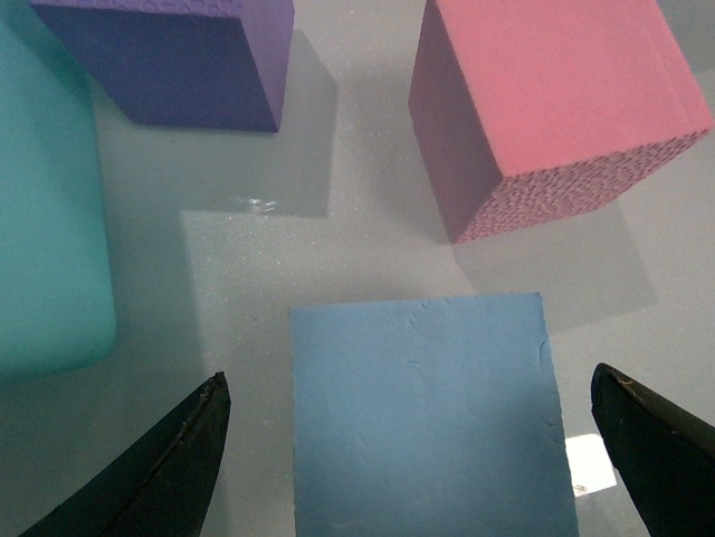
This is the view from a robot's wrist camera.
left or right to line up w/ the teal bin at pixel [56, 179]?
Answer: left
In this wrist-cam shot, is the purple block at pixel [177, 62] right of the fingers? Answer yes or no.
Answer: no
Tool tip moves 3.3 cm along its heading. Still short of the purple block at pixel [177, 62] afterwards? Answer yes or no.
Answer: yes
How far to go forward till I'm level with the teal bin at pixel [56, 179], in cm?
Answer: 5.5 cm
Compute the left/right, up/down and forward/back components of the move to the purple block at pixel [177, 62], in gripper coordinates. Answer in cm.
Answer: 6.5 cm to the left, 5.8 cm up, 7.6 cm forward
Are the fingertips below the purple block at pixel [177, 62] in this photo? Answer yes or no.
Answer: yes
